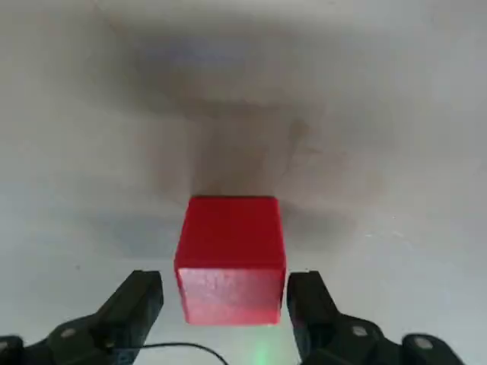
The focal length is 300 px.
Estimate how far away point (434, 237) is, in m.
0.186
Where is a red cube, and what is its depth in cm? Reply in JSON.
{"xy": [230, 255], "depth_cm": 13.1}
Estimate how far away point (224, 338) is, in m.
0.257
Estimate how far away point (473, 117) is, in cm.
13.9
